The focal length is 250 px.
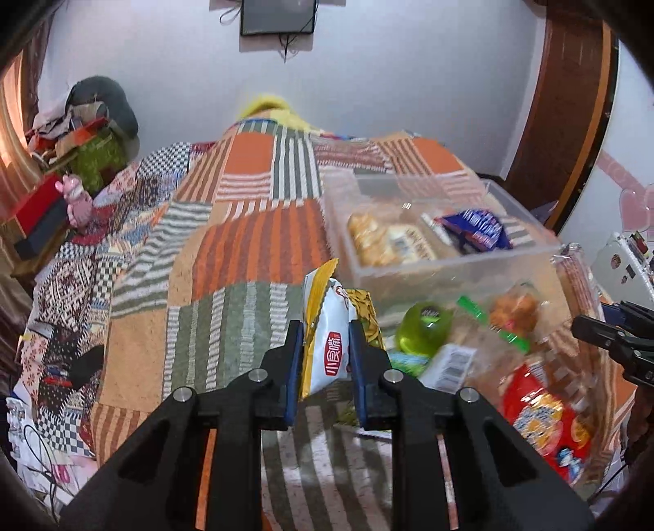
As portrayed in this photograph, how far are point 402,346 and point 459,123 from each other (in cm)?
200.0

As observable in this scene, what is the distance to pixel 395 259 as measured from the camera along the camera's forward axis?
19.7cm

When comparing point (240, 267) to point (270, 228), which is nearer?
point (240, 267)

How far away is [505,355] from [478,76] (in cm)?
208.3

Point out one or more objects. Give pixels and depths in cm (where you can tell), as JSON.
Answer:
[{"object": "pink toy", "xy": [77, 204]}, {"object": "red bag", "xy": [543, 416]}, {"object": "blue packet", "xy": [476, 228], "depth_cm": 25.5}, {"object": "clear plastic box", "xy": [543, 249]}, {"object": "patchwork bedspread", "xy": [229, 261], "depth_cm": 27.2}, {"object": "pale biscuit pack", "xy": [384, 240], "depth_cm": 21.1}]

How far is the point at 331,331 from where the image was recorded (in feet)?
0.35

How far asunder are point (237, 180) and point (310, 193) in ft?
0.56

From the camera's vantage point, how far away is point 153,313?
243mm

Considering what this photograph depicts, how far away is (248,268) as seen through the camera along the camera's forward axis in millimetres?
259

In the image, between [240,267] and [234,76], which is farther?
[234,76]

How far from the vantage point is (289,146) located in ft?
1.98

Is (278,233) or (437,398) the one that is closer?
(437,398)

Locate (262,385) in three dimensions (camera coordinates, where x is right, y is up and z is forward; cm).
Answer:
(-2.1, -3.8, 7.1)

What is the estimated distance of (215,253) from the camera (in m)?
0.29

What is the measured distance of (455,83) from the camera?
127.3cm

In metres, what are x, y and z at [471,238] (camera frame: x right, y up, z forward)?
(0.165, 0.030, 0.254)

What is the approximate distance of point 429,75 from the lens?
122.9 cm

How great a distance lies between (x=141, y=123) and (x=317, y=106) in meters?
1.14
